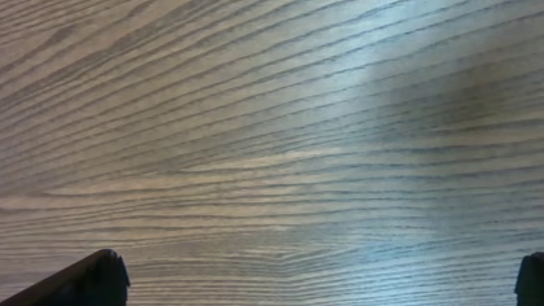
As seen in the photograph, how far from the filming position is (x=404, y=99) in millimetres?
244

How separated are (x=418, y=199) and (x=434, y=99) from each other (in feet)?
0.212

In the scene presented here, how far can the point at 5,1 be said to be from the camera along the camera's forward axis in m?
0.332

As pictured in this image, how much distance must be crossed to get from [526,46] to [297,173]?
0.519 feet

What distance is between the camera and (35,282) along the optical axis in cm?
41.5

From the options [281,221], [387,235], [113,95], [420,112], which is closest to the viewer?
[420,112]

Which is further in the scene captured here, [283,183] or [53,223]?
[53,223]

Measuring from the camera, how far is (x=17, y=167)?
380 mm

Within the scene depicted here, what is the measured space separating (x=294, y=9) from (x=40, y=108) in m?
0.224

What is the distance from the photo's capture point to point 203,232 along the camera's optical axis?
0.329 m

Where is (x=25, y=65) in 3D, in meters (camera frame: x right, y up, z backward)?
(-0.189, 0.069, -0.344)

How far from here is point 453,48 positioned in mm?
225

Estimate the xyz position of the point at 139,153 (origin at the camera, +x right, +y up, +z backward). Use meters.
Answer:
(-0.097, 0.000, -0.329)

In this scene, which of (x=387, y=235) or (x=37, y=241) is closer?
(x=387, y=235)

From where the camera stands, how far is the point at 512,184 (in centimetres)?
23.5

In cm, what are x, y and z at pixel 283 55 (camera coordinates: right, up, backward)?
(0.8, 6.2, -26.3)

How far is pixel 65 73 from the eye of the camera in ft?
1.087

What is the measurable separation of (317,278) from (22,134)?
0.264 meters

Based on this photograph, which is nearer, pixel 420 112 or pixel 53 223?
pixel 420 112

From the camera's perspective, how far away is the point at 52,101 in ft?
1.130

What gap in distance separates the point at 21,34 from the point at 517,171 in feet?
1.191

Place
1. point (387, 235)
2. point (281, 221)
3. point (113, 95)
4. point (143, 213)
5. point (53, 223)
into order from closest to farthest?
point (387, 235)
point (281, 221)
point (113, 95)
point (143, 213)
point (53, 223)

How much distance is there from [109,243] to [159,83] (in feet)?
0.484
